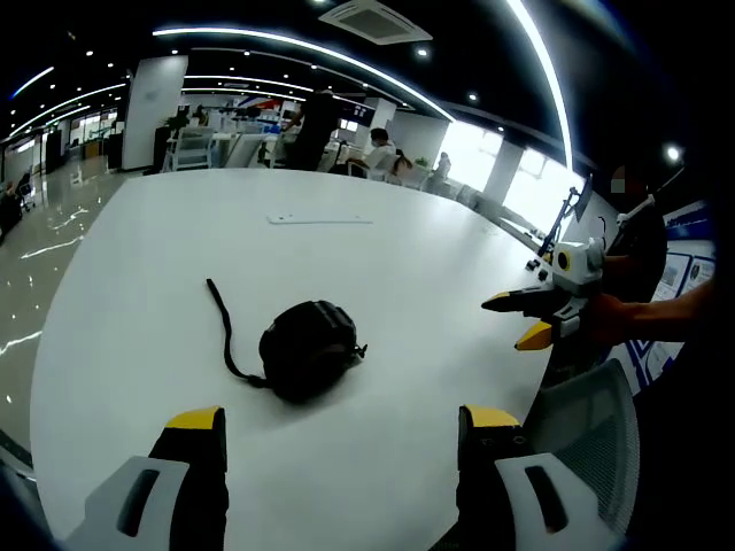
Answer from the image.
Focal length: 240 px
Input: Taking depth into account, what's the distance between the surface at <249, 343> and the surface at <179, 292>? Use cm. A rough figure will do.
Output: About 13 centimeters, straight-line.
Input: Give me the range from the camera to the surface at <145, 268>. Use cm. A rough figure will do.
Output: It's 28 centimeters away.
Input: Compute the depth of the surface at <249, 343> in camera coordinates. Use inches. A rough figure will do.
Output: Looks like 10 inches.
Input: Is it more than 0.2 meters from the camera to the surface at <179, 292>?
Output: yep
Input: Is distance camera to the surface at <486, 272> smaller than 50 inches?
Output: yep
